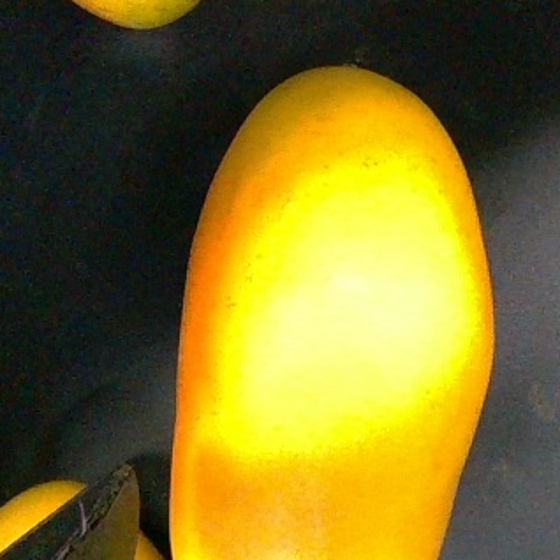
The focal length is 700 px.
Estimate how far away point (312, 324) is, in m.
0.112
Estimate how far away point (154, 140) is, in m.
0.168
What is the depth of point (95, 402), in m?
0.172
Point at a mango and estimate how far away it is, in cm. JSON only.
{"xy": [335, 384], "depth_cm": 11.2}
